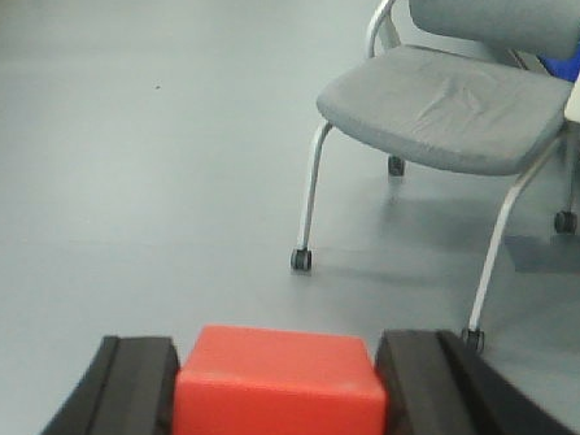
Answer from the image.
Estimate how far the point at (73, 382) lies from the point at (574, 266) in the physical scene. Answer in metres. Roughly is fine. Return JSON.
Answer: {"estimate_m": 1.1}
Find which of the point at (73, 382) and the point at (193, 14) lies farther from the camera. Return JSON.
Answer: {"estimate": "point at (193, 14)"}
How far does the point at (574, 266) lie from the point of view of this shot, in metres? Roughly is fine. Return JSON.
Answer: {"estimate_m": 1.5}
